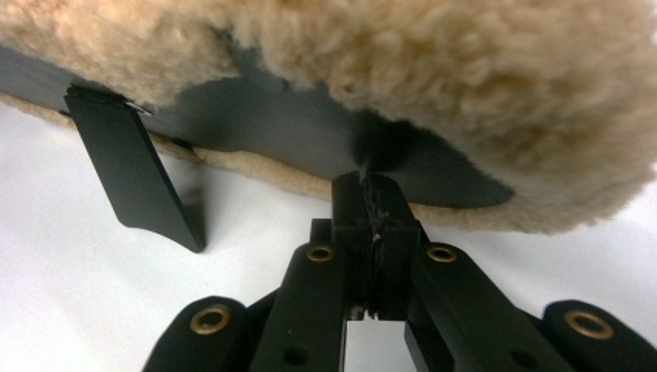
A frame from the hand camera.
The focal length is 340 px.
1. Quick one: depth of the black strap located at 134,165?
12.9 cm
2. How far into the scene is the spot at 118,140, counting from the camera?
12.2 cm
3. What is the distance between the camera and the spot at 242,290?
14.3 cm
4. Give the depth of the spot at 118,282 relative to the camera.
15.3 cm
